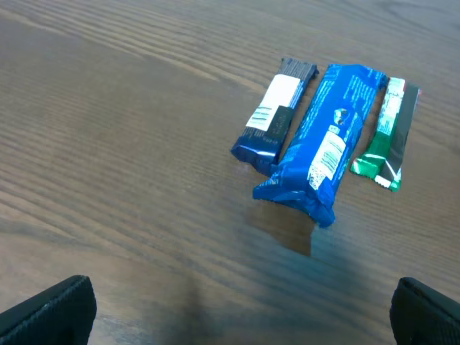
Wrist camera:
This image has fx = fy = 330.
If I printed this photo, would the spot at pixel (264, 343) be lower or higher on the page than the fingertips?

lower

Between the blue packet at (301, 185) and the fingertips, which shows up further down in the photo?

the fingertips

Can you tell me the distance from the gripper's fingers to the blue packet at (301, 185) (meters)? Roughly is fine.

approximately 0.12m

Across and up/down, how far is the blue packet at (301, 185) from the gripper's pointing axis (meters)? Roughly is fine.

right: 0.04m, then down: 0.02m

